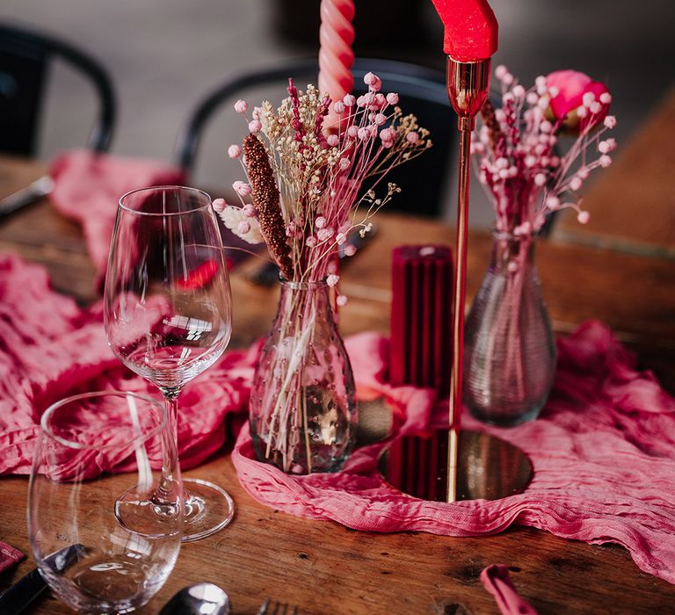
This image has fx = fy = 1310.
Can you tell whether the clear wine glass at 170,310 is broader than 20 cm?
no

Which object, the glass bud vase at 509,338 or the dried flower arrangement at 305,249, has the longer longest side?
dried flower arrangement

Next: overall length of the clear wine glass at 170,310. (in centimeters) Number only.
21

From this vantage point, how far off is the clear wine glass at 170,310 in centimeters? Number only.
80

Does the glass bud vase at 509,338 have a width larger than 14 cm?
no

